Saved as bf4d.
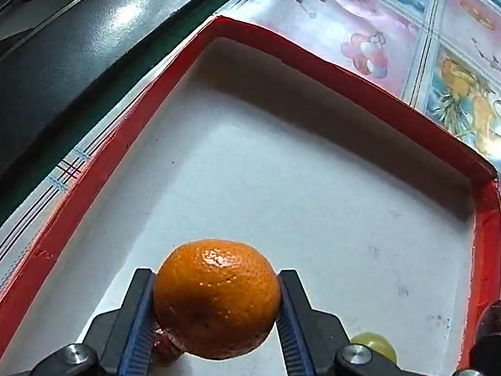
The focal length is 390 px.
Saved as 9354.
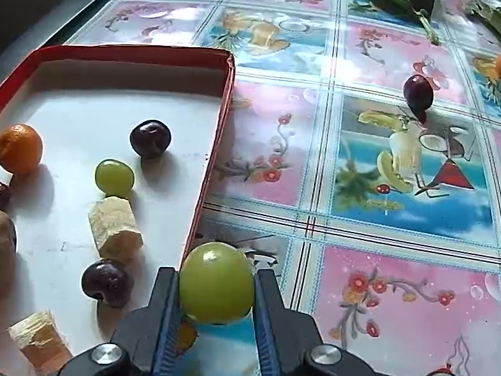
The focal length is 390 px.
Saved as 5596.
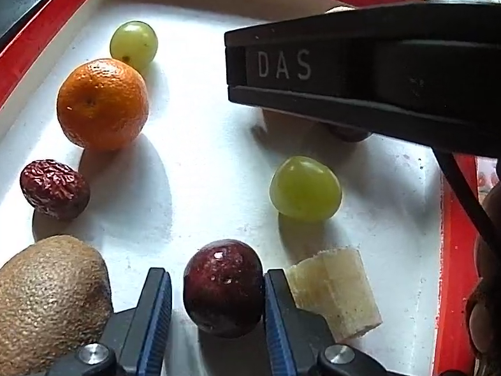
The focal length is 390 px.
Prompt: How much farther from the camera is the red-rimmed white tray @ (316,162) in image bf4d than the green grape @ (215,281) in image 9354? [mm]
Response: 98 mm

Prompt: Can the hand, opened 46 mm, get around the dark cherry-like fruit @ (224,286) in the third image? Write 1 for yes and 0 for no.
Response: 1

